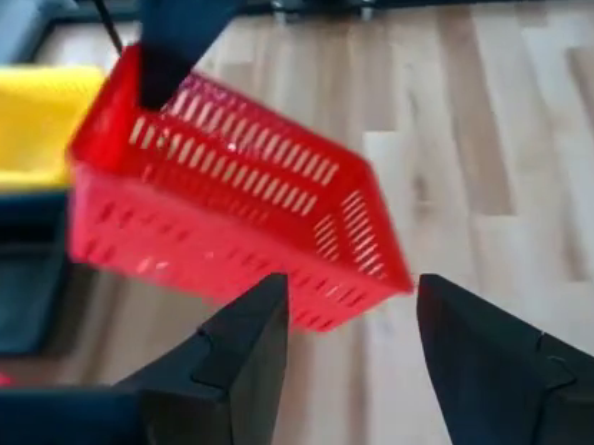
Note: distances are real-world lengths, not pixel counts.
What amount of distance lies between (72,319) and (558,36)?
584 mm

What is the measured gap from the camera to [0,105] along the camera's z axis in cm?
43.3

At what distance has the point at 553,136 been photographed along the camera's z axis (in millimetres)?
441

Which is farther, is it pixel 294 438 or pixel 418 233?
pixel 418 233

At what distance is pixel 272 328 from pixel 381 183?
14.59 inches

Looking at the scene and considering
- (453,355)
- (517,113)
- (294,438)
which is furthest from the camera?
(517,113)

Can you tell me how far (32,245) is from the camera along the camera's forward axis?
41.7cm

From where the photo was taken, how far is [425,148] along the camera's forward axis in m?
0.452

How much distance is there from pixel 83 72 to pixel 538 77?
17.67 inches

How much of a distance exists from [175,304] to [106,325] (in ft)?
0.194

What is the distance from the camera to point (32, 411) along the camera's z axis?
3.5 centimetres

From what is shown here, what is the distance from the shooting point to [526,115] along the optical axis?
459 mm

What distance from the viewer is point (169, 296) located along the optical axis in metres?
0.404

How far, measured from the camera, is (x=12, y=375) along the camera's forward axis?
14.43 inches

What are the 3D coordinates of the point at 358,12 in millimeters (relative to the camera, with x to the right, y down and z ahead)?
(77, -262, 569)

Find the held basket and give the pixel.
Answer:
(232, 199)

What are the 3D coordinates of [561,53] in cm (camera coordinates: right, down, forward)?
(29.6, -18.9, 49.8)

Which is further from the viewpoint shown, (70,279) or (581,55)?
(581,55)
